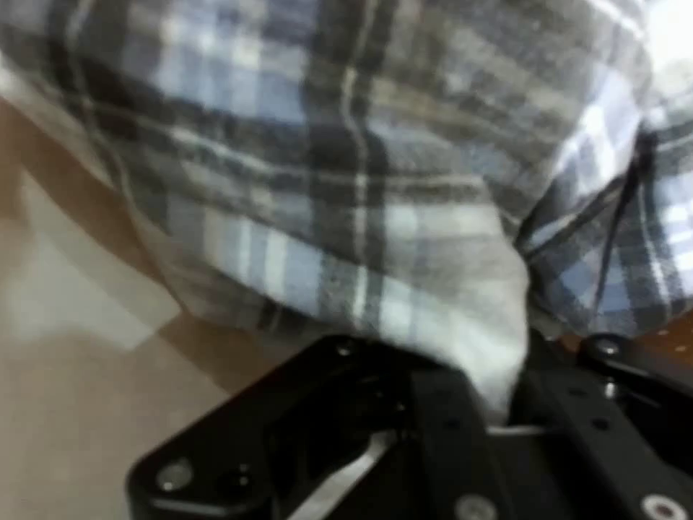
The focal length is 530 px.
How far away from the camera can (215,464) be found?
0.283 ft

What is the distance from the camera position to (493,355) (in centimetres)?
10.6

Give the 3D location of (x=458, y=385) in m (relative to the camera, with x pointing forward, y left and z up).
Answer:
(0.099, -0.021, -0.024)

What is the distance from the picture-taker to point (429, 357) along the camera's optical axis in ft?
0.356

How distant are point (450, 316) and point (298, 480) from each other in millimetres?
44

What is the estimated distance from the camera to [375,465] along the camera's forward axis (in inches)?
3.52

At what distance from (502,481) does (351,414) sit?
5.1 cm

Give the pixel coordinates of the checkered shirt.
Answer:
(315,144)

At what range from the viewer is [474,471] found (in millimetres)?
75

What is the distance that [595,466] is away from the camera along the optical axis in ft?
0.251

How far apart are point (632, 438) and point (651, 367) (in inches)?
1.33

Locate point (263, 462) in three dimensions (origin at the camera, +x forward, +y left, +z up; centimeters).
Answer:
(8.8, 1.4, -3.4)

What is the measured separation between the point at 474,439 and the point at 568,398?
2.3cm

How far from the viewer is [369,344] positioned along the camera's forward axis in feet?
0.397

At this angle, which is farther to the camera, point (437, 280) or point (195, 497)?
point (437, 280)

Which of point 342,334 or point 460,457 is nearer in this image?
point 460,457

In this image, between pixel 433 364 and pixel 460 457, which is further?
pixel 433 364

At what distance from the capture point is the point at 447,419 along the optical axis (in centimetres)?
9.0
